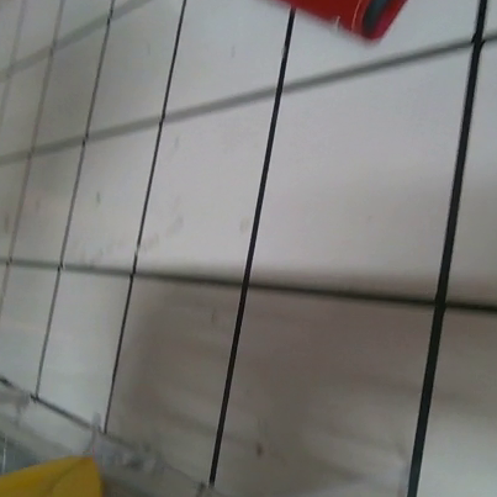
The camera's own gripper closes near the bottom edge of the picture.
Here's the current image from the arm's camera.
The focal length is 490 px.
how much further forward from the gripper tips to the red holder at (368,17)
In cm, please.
Around 16.2 cm
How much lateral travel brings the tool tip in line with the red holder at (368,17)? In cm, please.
Right: 3.0 cm
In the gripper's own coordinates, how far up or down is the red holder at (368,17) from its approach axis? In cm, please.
Up: 8.7 cm
